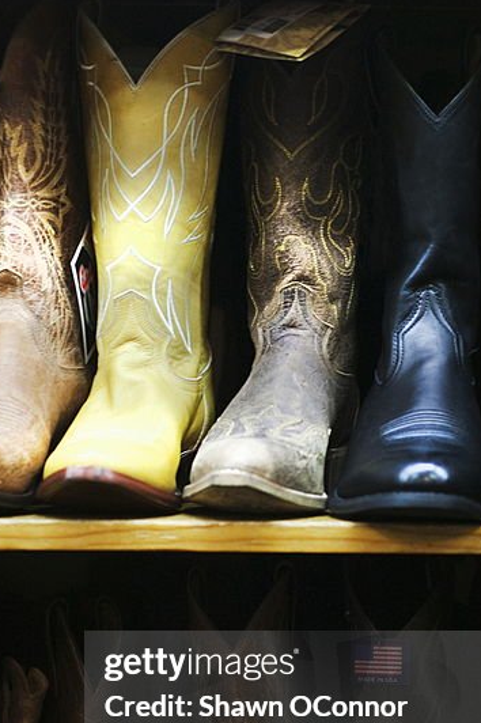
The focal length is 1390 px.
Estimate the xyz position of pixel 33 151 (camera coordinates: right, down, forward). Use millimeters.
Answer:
(-221, -223, 1490)

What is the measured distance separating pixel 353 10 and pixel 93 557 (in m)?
0.66

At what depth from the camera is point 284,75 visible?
4.85 ft

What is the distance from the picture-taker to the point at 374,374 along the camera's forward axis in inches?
61.6

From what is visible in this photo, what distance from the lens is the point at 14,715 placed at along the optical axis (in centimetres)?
137

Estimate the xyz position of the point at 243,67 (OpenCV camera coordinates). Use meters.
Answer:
(0.00, -0.32, 1.53)

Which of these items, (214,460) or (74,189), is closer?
(214,460)

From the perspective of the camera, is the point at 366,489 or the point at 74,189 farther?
the point at 74,189

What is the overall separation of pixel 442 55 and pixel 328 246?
372mm

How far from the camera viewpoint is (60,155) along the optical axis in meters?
1.51

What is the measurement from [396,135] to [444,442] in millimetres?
332

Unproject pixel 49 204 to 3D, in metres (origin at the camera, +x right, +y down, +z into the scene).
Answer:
(-0.20, -0.17, 1.49)

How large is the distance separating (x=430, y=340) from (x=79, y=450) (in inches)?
14.5

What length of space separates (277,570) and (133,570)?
0.22 m

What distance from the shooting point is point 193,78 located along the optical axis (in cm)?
145

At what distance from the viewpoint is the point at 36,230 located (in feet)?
4.87

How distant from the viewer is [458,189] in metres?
1.41

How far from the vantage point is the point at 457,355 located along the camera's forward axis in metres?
1.40

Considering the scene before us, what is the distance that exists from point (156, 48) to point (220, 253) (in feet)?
0.81

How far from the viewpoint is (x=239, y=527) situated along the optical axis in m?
1.25
